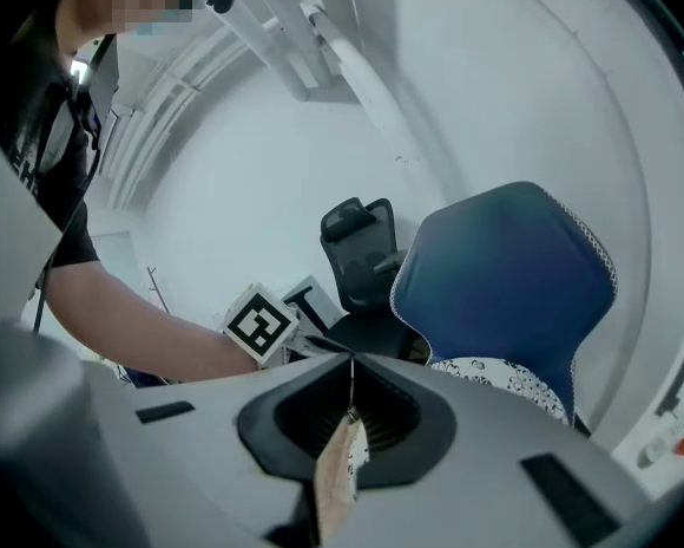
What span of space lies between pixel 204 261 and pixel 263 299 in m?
1.959

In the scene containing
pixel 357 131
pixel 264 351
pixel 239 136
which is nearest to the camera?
pixel 264 351

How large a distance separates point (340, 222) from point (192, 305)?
6.989 feet

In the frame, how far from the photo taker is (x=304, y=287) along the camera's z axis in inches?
47.96

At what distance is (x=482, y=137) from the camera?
1.227 feet

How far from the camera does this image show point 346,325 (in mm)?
979

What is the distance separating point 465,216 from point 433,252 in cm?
10.8

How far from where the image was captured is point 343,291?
1115 millimetres

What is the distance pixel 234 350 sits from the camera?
18.6 cm

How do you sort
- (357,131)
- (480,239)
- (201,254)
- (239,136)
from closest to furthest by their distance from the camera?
(480,239) < (357,131) < (239,136) < (201,254)

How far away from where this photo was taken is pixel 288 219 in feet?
4.173

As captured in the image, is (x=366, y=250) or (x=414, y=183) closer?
(x=414, y=183)

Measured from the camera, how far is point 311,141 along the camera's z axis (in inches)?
42.35

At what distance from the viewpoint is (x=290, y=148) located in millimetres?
1121

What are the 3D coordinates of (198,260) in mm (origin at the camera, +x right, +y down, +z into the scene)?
(-1537, -136, 1629)

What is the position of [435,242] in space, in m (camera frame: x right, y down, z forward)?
(0.219, -0.073, 0.382)

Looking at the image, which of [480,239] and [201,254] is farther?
[201,254]

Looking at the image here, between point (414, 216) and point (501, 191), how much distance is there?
33.71 inches

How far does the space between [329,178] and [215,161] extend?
3.836ft

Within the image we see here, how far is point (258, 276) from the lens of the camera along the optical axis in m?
1.476

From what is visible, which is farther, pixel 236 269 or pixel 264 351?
pixel 236 269

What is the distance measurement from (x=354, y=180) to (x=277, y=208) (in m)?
0.610

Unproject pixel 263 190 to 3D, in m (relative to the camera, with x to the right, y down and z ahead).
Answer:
(-0.618, -0.645, 1.257)
